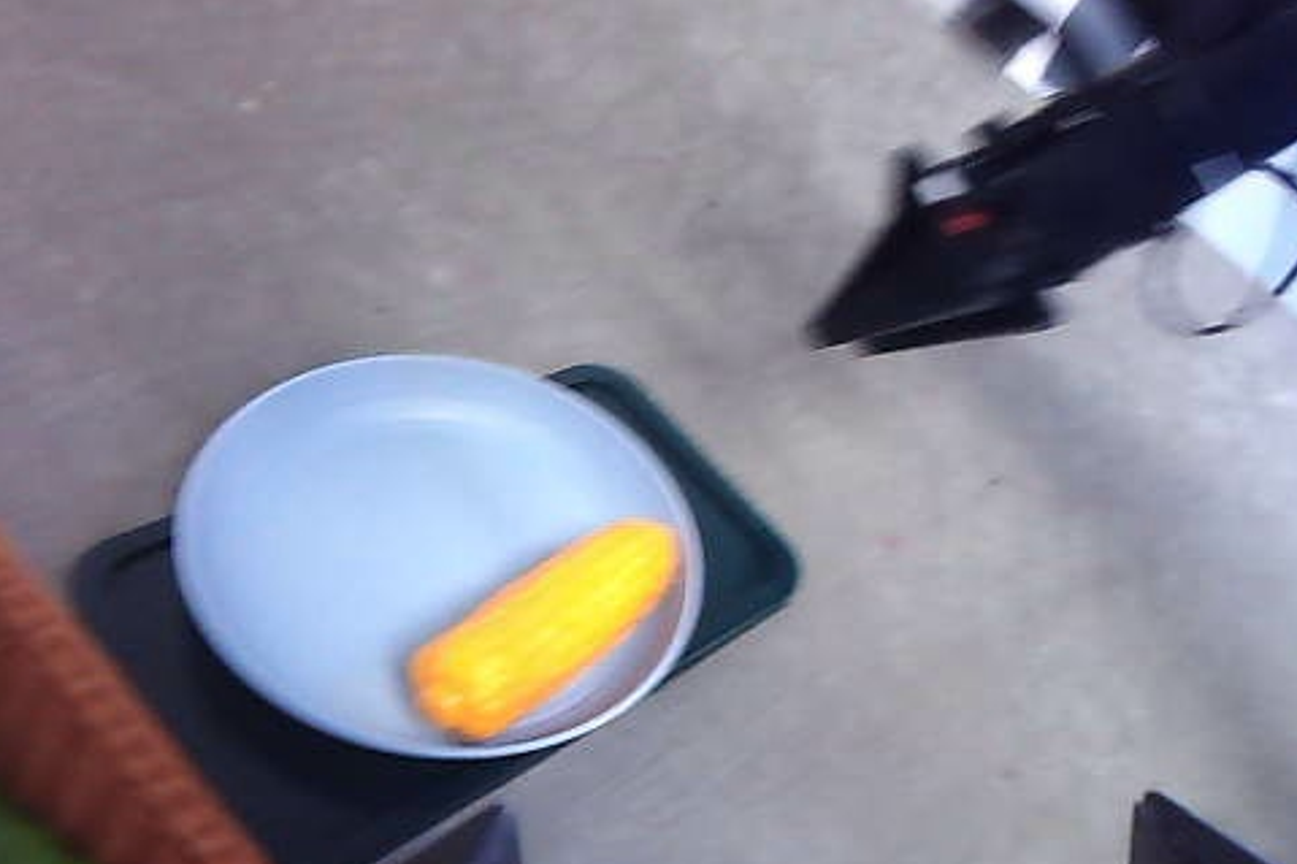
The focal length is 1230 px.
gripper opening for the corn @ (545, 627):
5.0cm.
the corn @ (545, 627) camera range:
50.3cm.
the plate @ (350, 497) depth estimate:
54.3cm.
